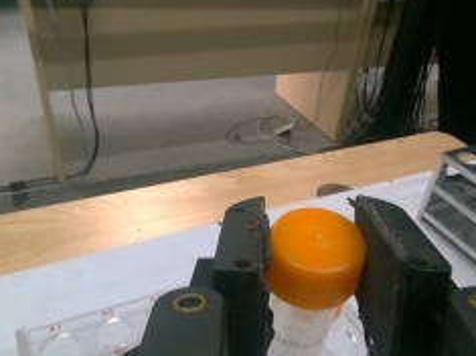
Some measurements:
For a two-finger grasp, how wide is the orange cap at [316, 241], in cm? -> roughly 2.0 centimetres
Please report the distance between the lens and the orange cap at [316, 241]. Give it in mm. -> roughly 102 millimetres
